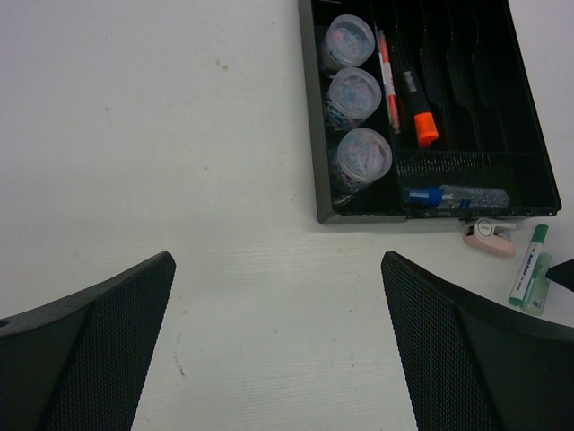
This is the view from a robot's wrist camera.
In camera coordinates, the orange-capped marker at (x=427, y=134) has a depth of 41.5 cm.
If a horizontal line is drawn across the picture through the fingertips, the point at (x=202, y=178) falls above it.
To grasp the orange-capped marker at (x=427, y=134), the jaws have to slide right.
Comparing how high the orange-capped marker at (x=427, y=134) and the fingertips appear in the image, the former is higher.
